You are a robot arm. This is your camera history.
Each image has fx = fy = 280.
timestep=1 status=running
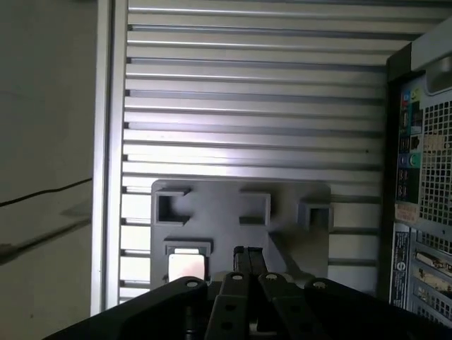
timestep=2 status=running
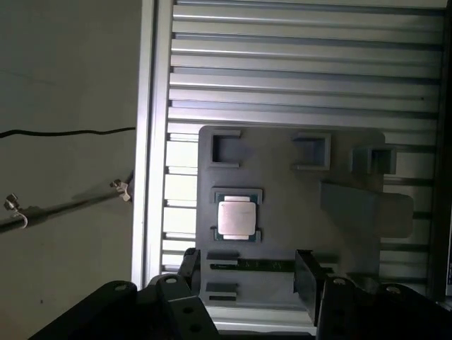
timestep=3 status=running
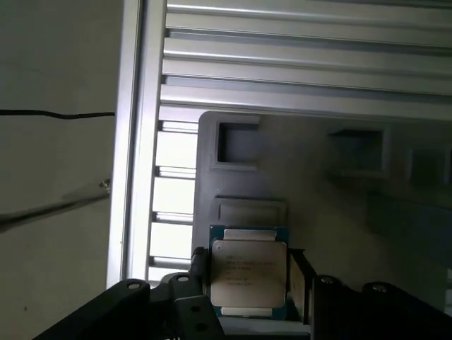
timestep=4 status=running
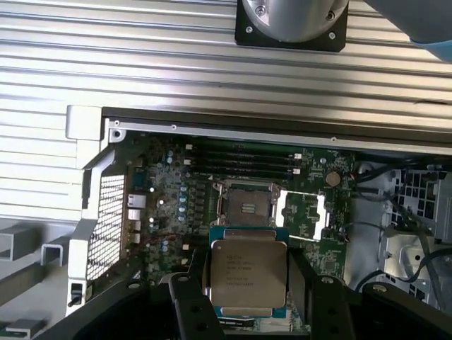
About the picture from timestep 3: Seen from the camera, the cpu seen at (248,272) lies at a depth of 15.6 cm.
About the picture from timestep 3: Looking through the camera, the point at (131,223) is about 24.8 cm away.
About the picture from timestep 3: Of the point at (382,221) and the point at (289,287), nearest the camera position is the point at (289,287).
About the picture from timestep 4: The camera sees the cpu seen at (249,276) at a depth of 15.7 cm.
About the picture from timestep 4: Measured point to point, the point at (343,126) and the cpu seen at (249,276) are 15.4 cm apart.
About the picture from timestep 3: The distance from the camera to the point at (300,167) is 23.4 cm.
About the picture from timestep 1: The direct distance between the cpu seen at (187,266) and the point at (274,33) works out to 29.7 cm.
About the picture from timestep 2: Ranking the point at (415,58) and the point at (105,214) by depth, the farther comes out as the point at (105,214).
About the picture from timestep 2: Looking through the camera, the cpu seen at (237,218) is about 31.3 cm away.
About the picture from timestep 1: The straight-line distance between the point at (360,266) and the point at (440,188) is 13.8 cm.
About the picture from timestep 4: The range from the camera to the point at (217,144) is 39.0 cm.
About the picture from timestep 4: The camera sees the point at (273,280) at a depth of 15.7 cm.
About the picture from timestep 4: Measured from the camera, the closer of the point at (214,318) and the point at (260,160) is the point at (214,318).
